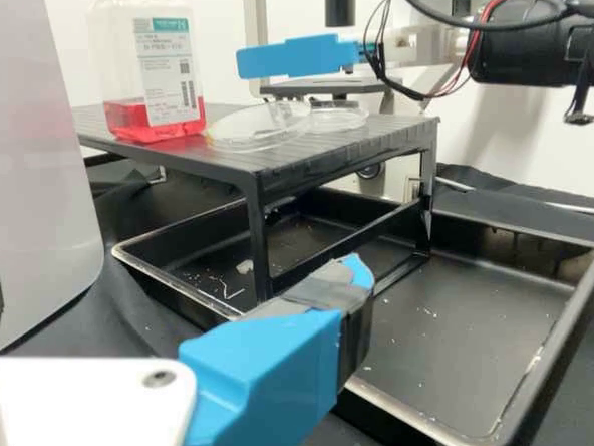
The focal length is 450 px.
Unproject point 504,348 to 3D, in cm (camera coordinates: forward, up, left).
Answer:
(36.2, -9.9, -16.5)

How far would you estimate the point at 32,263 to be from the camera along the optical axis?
399mm

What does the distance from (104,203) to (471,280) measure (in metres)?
0.478

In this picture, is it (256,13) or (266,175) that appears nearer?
(266,175)

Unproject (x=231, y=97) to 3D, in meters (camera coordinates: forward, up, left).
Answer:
(1.040, 0.290, 0.153)

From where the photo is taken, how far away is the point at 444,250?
50.9cm

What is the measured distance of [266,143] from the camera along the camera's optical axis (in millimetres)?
362

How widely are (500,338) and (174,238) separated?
13.42 inches

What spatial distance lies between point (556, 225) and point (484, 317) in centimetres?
23.3

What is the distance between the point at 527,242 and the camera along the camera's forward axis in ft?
1.488

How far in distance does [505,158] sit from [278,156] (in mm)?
538

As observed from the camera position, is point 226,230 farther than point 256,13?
No

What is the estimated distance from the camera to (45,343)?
1.287 ft

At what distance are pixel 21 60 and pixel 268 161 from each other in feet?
0.765

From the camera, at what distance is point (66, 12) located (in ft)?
3.310

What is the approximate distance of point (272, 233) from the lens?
588 mm

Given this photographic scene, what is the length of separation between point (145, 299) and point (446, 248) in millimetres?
323

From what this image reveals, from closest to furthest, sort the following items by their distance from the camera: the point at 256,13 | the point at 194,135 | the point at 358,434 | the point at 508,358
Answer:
the point at 358,434 < the point at 508,358 < the point at 194,135 < the point at 256,13

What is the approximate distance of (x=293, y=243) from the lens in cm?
55.7

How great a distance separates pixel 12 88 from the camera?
367mm

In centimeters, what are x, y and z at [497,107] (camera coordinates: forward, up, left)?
(71.7, 18.2, -31.6)

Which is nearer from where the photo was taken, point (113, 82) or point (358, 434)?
point (358, 434)

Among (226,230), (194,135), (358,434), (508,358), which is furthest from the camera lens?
(226,230)
